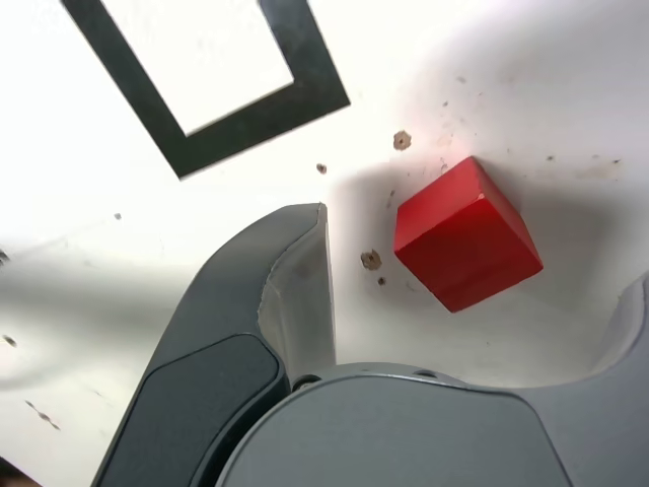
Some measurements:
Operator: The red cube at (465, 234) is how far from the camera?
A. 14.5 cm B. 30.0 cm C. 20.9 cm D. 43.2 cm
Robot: A
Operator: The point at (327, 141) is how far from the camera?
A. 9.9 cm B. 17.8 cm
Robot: B
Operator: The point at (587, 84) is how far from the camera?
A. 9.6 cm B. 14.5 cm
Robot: B
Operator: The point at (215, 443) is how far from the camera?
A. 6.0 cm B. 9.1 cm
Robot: A
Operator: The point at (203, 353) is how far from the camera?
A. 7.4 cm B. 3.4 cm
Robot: A
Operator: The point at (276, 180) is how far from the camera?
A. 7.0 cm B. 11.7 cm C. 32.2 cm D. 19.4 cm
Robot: D
